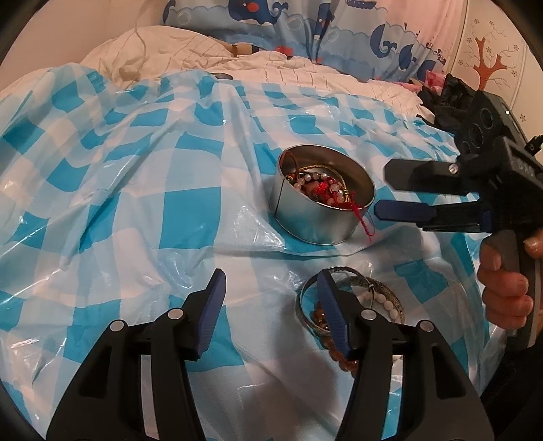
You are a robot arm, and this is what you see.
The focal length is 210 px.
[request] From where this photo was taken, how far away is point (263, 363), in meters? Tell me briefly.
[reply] Point (263, 363) sits 0.106 meters from the camera.
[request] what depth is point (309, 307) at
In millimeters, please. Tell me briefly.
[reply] Looking through the camera, point (309, 307) is about 146 millimeters away.
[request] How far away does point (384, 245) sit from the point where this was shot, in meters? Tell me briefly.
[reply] In camera coordinates, point (384, 245) has a depth of 0.195 meters.
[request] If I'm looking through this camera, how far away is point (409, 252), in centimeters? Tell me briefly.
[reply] From the viewpoint of this photo, point (409, 252) is 19.2 centimeters away.
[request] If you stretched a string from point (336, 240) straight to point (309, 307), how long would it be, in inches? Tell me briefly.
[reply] Measured point to point, point (336, 240) and point (309, 307) are 2.8 inches apart.
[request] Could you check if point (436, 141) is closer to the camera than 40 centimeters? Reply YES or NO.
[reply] NO
